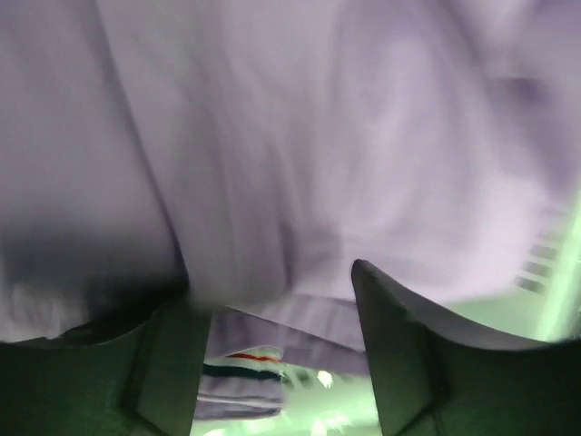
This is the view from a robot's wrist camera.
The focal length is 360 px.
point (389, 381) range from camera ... 0.10 m
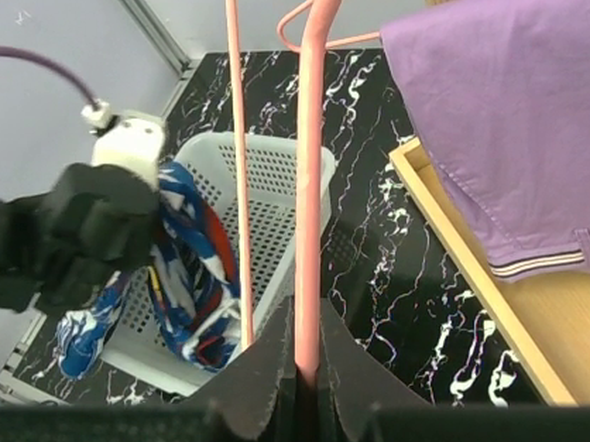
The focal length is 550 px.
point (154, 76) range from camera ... 1.15 m
